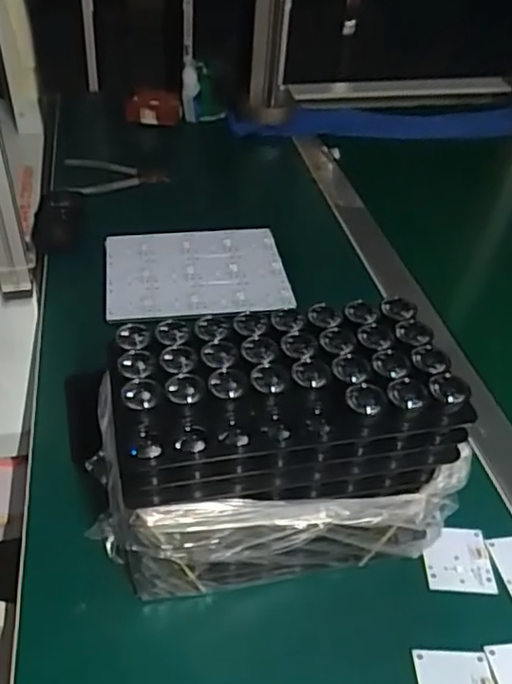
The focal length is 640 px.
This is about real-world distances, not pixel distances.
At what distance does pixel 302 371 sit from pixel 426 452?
3.33 inches

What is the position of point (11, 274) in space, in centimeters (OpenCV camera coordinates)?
(-25.4, -7.0, 65.0)

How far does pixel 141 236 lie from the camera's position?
681 millimetres

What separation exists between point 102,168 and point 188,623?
2.036 ft

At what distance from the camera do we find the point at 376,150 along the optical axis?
3.391ft

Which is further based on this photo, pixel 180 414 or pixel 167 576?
pixel 167 576

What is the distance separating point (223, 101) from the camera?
97.6 centimetres

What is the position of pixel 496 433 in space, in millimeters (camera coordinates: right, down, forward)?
(197, 75, 542)

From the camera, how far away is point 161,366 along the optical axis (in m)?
0.356

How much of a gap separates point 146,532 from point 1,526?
443 millimetres

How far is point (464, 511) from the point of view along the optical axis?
1.534 feet

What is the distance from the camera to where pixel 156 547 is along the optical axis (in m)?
0.359

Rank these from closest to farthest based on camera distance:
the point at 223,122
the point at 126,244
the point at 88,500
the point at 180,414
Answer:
1. the point at 180,414
2. the point at 88,500
3. the point at 126,244
4. the point at 223,122

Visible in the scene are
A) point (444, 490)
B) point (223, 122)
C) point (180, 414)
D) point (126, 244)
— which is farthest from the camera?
point (223, 122)

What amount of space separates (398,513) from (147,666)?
0.581ft

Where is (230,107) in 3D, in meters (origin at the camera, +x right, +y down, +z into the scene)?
(-0.040, -0.356, 0.979)

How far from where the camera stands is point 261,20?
858mm

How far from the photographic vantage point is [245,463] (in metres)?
0.336

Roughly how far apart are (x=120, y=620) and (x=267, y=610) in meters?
0.096

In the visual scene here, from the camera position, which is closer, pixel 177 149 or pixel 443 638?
pixel 443 638

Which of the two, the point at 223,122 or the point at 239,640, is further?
the point at 223,122

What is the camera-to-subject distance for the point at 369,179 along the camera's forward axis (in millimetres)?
1169

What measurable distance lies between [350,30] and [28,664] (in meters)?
1.240
